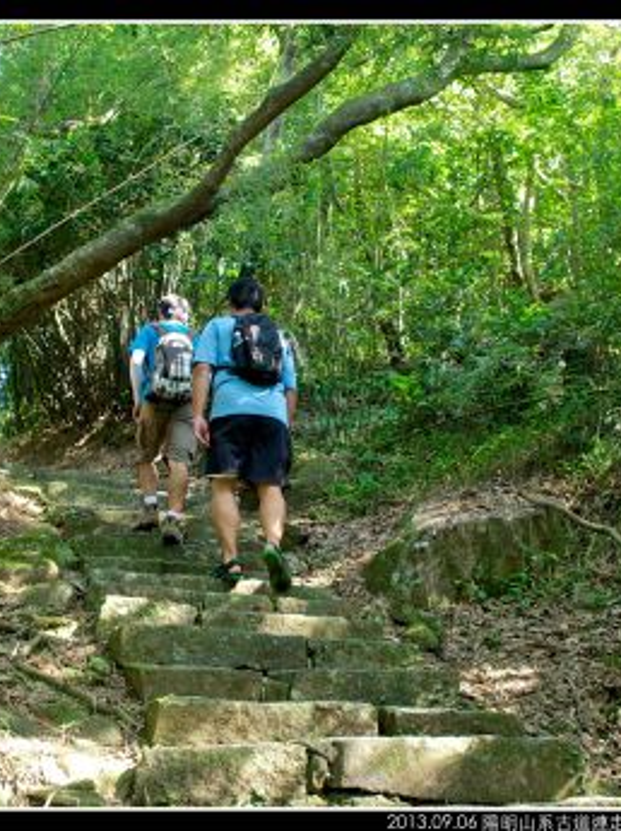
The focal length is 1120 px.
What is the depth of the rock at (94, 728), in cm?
371.9
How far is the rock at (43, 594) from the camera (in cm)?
492.6
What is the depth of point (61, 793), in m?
3.139
